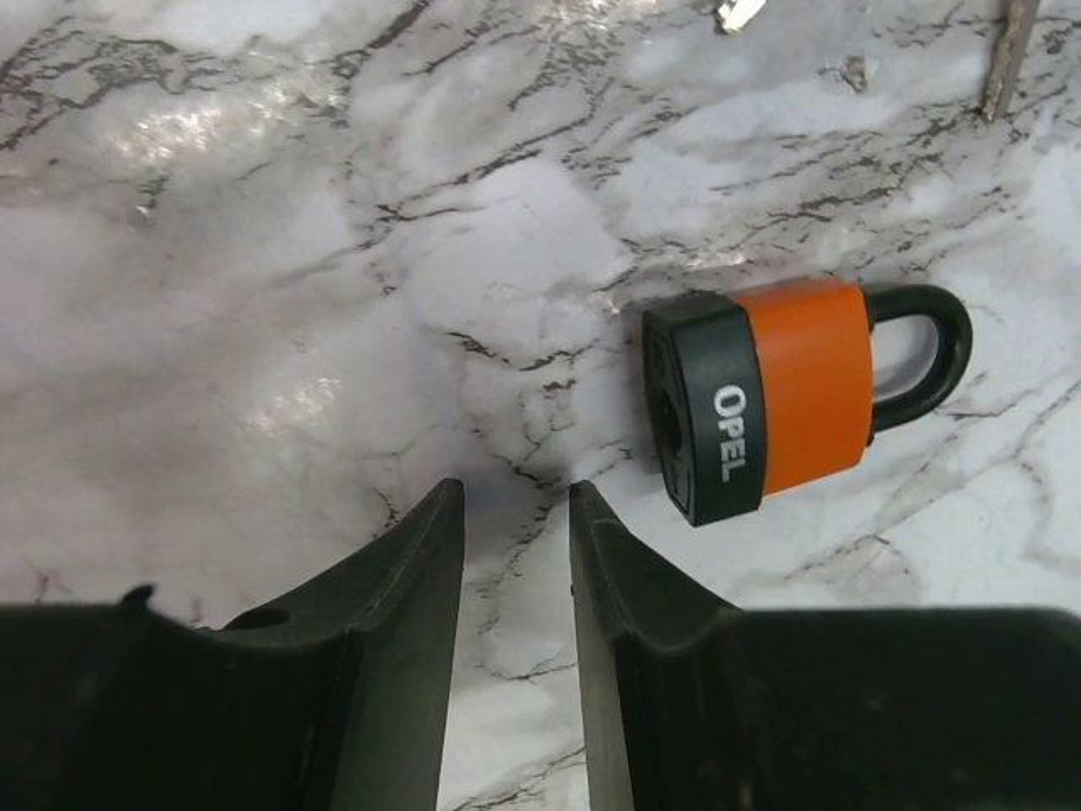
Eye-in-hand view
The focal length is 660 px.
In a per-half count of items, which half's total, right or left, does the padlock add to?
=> right
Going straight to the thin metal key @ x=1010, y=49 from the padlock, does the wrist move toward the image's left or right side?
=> right
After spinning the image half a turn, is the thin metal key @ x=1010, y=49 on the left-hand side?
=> yes
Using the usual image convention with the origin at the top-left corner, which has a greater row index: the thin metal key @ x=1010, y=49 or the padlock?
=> the padlock
